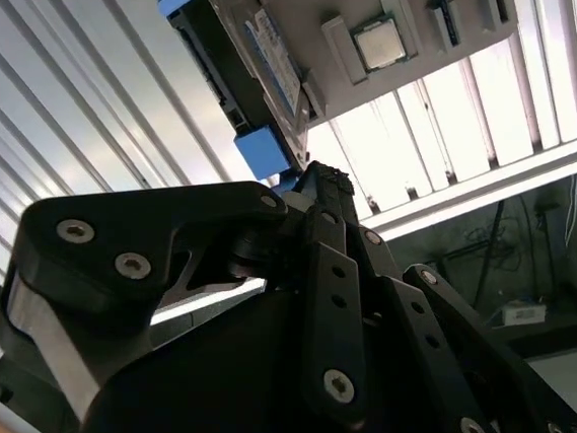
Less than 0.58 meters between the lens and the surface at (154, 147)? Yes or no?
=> yes
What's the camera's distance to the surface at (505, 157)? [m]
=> 0.37 meters
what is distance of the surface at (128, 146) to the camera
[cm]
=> 39 centimeters
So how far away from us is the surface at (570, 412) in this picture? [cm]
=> 8 centimeters
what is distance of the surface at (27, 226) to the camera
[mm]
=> 71 millimeters
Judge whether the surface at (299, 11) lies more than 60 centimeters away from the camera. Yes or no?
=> no
